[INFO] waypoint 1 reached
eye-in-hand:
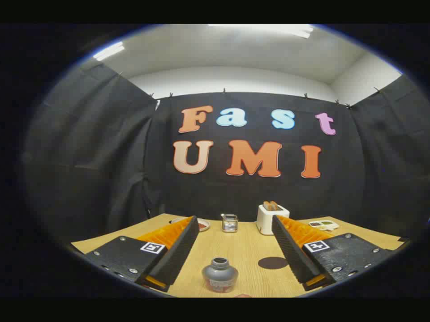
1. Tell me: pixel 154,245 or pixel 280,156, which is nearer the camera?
pixel 154,245
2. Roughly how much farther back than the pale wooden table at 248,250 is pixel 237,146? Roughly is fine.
~569 mm
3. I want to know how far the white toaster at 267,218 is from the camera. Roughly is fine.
~642 mm
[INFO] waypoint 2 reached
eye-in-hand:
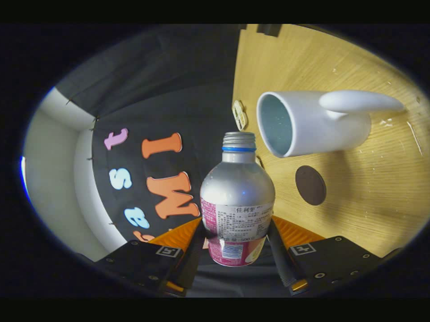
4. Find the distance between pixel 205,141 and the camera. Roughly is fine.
~987 mm
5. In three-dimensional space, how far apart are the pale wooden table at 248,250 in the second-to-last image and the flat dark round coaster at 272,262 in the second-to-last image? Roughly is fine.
~155 mm
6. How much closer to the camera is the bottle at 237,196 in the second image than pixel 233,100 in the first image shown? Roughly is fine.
1089 mm
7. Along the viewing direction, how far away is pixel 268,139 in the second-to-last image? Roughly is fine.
~1052 mm
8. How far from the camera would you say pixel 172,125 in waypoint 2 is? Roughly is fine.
~992 mm
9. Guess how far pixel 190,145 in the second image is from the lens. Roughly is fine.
~989 mm
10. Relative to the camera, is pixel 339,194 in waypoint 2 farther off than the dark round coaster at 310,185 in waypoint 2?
no
